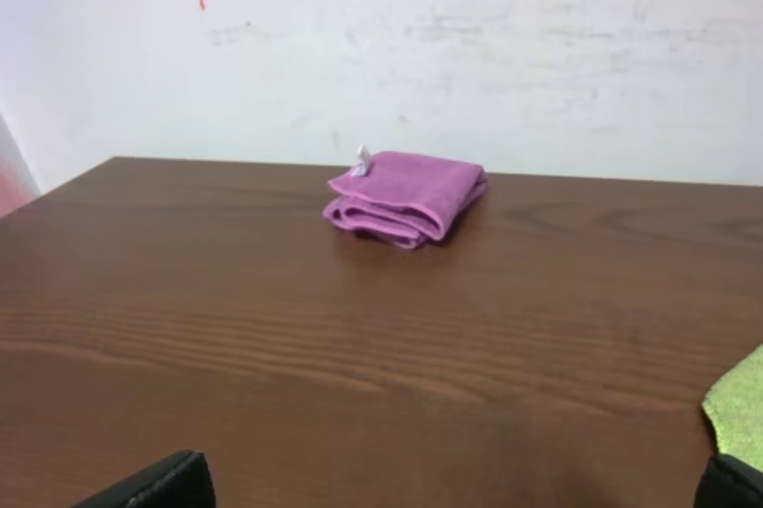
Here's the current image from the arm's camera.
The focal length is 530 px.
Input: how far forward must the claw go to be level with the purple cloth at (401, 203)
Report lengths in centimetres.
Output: 36.8 centimetres along the approach axis.
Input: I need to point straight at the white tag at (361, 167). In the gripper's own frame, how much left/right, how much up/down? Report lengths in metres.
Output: The gripper should go 0.086 metres to the left and 0.042 metres down.
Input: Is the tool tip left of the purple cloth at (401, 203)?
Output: no
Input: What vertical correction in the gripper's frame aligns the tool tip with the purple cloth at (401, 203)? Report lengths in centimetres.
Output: The gripper should go 5.8 centimetres down.
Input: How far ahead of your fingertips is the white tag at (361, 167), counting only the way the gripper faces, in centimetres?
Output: Around 43.3 centimetres forward.
